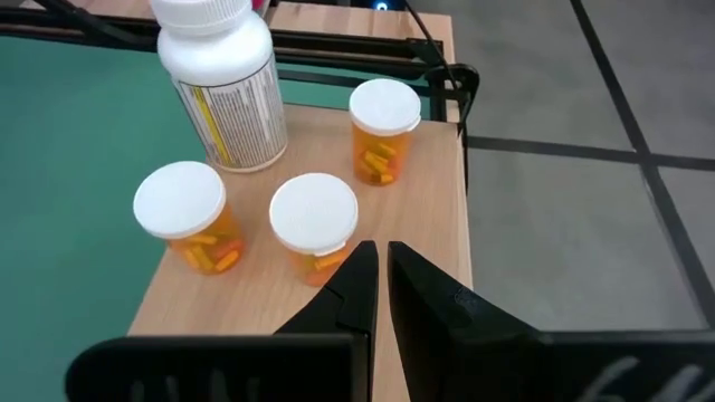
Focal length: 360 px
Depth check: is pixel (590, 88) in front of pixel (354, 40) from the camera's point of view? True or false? false
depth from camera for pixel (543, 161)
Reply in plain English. From where the picture was taken, pixel (543, 161) is about 1.59 metres away.
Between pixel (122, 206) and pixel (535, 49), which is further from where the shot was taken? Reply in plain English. As for pixel (535, 49) and pixel (122, 206), the farther away is pixel (535, 49).
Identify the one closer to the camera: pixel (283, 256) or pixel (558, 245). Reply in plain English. Looking at pixel (283, 256) and pixel (558, 245), the camera sits closer to pixel (283, 256).
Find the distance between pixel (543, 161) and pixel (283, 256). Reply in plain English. From pixel (543, 161) to pixel (283, 256) it is 1.62 metres.
